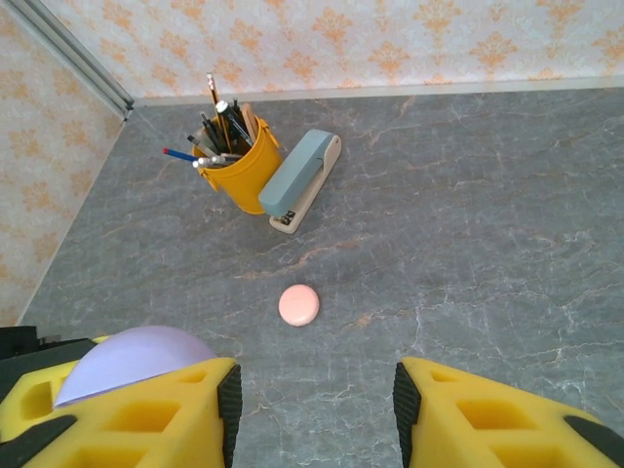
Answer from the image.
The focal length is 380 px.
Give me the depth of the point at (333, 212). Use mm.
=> It's about 516 mm away.
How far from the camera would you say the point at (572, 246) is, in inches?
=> 16.0 in or so.
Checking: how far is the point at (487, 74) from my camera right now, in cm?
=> Somewhere near 54.7 cm.
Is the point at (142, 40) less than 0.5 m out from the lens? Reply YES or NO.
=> NO
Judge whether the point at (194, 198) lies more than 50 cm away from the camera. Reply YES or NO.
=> YES
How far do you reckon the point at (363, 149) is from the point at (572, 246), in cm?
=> Roughly 28.6 cm.
